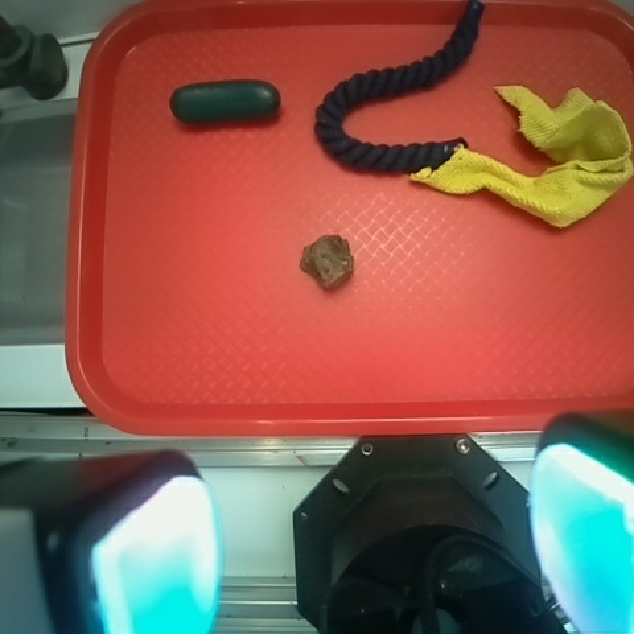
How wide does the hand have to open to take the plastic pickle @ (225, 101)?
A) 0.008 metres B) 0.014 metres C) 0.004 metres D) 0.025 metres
D)

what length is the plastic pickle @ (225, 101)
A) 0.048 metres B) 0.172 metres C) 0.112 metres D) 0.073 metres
D)

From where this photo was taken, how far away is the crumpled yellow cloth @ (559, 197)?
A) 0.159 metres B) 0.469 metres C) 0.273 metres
C)

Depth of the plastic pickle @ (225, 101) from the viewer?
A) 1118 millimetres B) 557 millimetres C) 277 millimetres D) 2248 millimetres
C)

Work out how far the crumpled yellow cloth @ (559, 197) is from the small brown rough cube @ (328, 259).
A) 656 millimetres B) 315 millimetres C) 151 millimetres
C)

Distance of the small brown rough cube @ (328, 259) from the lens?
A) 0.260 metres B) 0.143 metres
A)

